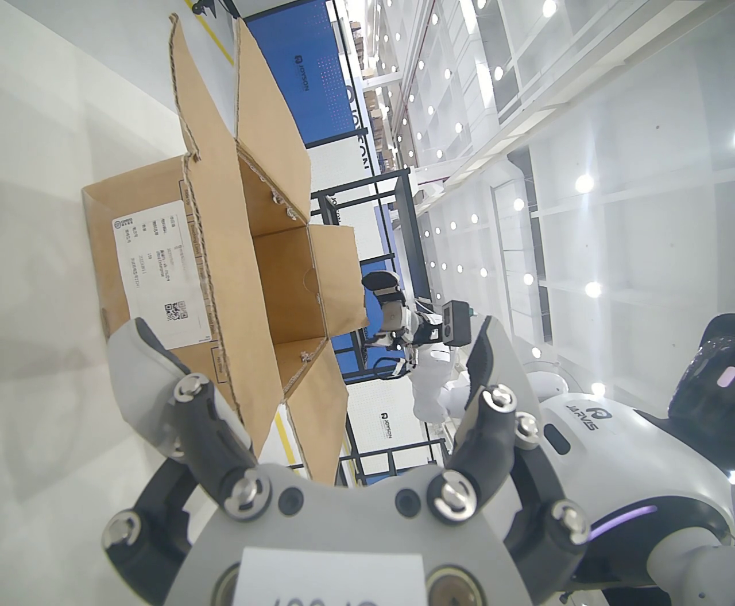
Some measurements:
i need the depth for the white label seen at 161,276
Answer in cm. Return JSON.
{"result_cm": 24.3}

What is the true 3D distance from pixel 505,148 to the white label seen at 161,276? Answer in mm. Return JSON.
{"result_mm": 5993}

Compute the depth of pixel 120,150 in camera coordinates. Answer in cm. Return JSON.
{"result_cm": 29.8}

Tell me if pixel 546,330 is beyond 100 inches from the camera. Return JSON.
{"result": true}

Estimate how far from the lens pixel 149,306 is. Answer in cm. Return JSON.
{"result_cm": 24.5}

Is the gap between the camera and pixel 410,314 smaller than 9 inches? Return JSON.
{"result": false}

